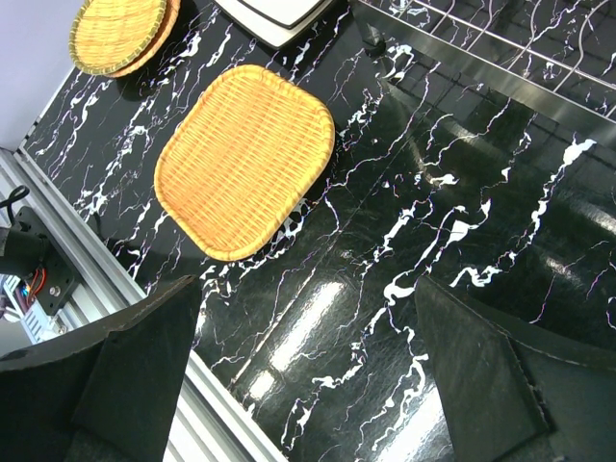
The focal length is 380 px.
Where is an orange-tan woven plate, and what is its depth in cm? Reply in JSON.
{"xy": [248, 149], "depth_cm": 42.9}
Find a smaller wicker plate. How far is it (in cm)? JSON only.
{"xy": [129, 67], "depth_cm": 53.2}
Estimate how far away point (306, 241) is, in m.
0.38
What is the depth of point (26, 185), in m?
0.61
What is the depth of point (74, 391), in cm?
7.0
